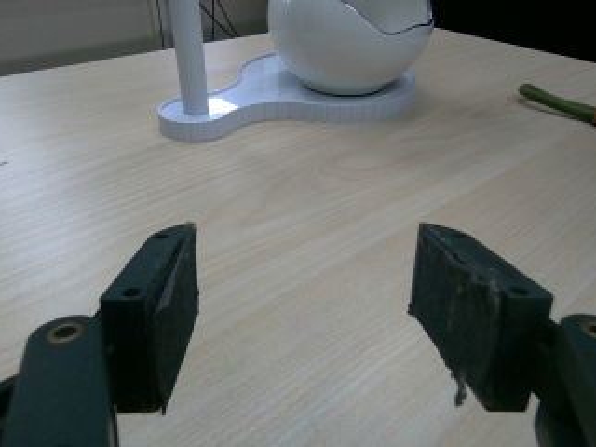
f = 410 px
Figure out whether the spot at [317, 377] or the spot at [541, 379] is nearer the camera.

spot at [541, 379]

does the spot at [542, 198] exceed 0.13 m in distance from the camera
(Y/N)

Y

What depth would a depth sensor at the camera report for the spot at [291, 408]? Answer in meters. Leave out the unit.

0.136

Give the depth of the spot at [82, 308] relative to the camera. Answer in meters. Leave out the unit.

0.165

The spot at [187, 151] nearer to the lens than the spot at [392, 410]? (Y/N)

N

